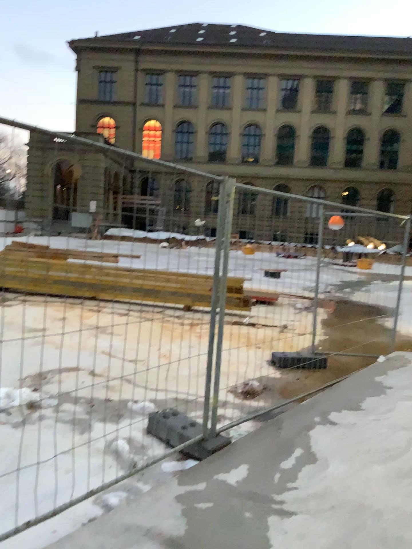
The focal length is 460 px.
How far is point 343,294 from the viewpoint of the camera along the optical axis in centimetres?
464

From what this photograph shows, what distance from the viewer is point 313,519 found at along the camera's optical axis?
245 centimetres

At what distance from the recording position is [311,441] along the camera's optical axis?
10.8 feet

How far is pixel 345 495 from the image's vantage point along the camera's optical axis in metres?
2.66

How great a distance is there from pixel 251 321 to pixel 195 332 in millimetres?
688

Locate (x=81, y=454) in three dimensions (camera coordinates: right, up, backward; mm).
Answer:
(-827, -1246, -3049)

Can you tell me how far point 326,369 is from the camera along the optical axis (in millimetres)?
4613

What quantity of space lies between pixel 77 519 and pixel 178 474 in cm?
67

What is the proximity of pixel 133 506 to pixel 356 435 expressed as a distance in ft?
5.79

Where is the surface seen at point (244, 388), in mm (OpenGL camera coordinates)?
(312, -946, -3602)

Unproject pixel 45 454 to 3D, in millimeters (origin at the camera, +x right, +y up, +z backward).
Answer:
(-1056, -1229, -3008)

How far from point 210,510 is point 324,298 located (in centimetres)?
242

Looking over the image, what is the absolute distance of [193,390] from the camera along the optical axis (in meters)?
3.08

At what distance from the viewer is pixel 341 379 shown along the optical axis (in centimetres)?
462

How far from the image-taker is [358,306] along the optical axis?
489cm

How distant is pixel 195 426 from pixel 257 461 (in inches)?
19.0

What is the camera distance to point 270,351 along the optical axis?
3.81 meters
